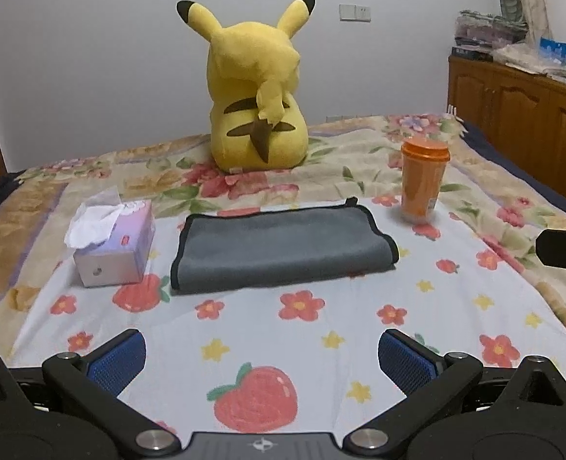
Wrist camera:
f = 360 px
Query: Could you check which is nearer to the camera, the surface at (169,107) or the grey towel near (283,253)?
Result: The grey towel near (283,253), I think.
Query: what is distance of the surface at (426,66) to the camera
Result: About 1812 millimeters from the camera.
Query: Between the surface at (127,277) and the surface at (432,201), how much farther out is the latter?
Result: 110 millimeters.
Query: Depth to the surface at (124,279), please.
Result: Roughly 459 millimeters.
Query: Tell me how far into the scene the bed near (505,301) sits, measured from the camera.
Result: I'd say 406 millimeters.
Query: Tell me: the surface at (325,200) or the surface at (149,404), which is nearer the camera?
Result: The nearer one is the surface at (149,404).
